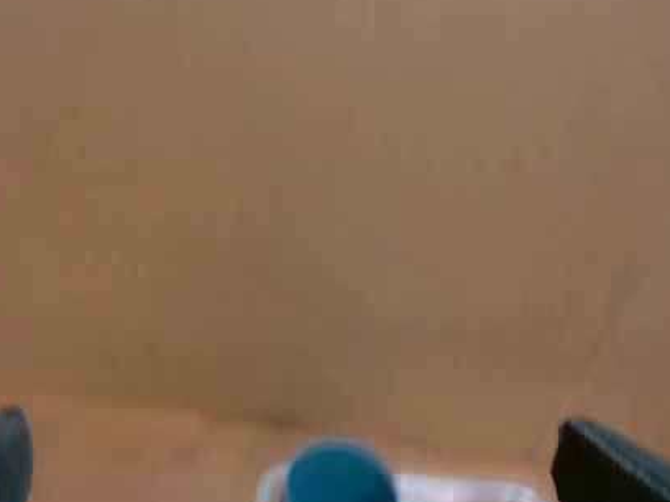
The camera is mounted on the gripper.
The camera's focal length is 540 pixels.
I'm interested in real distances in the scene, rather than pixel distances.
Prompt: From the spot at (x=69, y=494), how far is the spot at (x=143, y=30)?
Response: About 48.7 cm

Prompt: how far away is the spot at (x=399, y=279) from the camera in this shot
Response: About 55.9 cm

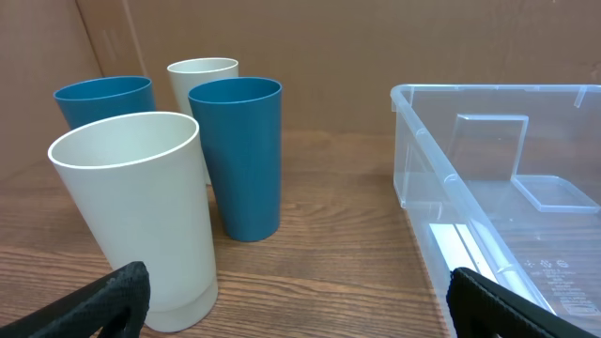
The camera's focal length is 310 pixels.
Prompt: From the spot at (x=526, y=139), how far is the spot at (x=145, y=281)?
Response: About 47.3 cm

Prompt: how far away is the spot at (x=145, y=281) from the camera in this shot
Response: About 9.3 cm

